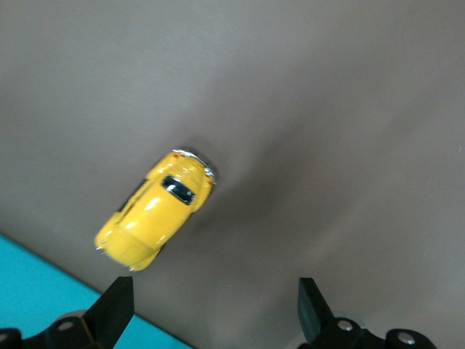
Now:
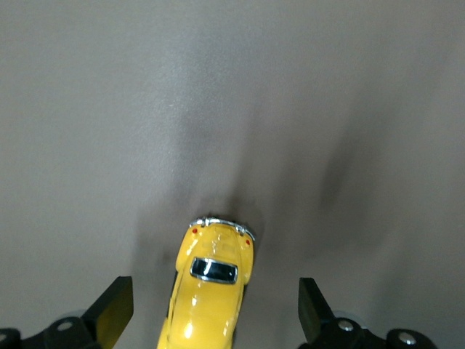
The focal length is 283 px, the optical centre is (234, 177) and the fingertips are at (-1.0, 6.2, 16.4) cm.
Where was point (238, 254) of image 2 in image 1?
[199, 188]
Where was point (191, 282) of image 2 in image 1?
[158, 189]
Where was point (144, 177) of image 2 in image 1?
[159, 102]
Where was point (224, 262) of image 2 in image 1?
[187, 187]
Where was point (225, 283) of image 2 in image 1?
[181, 201]
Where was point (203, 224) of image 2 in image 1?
[183, 154]
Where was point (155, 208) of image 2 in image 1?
[153, 125]
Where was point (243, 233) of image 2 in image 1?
[209, 175]
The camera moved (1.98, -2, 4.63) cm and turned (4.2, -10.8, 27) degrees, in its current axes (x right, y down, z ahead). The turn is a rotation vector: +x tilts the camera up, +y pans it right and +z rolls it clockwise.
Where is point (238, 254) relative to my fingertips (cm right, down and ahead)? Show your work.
Match in image 1: (199, 188)
Lens distortion: small
Corrected for the turn = (199, 188) rotated by (-4.2, 10.8, -27) degrees = (264, 210)
Parallax in y = 210 - 254 = -44 px
Pixels from centre = 210 - 177 = 33 px
Depth = (focal length * move down - pixels from centre * move ahead) / parallax = (283 * (-2) - 33 * 4.63) / (-44) = (-566 - 152.79) / (-44) = -718.79 / (-44) = 16.3 cm
Right of the camera = (x - centre x) * depth / focal length = (238 - 234) * 16.3 / 283 = 0.2 cm
Down from the camera = (y - centre y) * depth / focal length = (254 - 177) * 16.3 / 283 = 4.4 cm
From the fingertips = (right, down, depth) - fingertips = (0.2, 4.4, 16.3) - (-1.0, 6.2, 16.4) = (1.2, -1.8, -0.1) cm
Is that point where the fingertips would close? maybe
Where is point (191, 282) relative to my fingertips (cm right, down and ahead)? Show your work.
Match in image 1: (158, 189)
Lens distortion: small
Corrected for the turn = (158, 189) rotated by (-4.2, 10.8, -27) degrees = (229, 229)
Parallax in y = 229 - 282 = -53 px
Pixels from centre = 229 - 177 = 52 px
Depth = (focal length * move down - pixels from centre * move ahead) / parallax = (283 * (-2) - 52 * 4.63) / (-53) = (-566 - 240.76) / (-53) = -806.76 / (-53) = 15.2 cm
Right of the camera = (x - centre x) * depth / focal length = (191 - 234) * 15.2 / 283 = -2.3 cm
Down from the camera = (y - centre y) * depth / focal length = (282 - 177) * 15.2 / 283 = 5.6 cm
From the fingertips = (right, down, depth) - fingertips = (-2.3, 5.6, 15.2) - (-1.0, 6.2, 16.4) = (-1.3, -0.6, -1.2) cm
Is that point where the fingertips would close? yes
